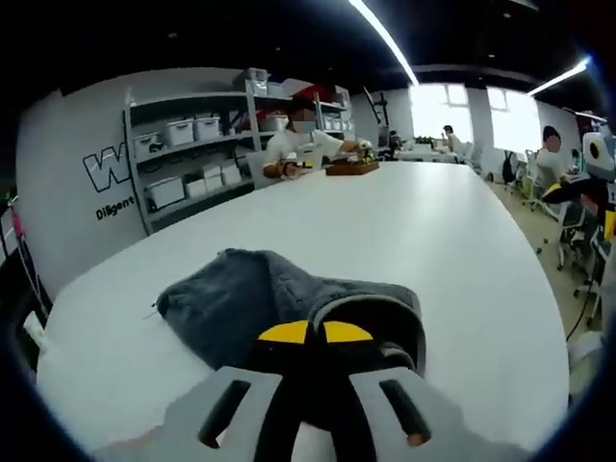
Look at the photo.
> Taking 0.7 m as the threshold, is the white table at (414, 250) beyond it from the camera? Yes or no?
No
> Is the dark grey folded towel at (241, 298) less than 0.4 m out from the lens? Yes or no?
Yes
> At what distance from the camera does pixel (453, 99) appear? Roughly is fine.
Estimated at 3.74 m.
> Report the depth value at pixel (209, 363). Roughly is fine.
0.16 m from the camera.
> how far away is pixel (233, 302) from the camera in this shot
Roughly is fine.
About 0.23 m.
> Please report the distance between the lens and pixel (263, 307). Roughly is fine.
I'd estimate 0.23 m.
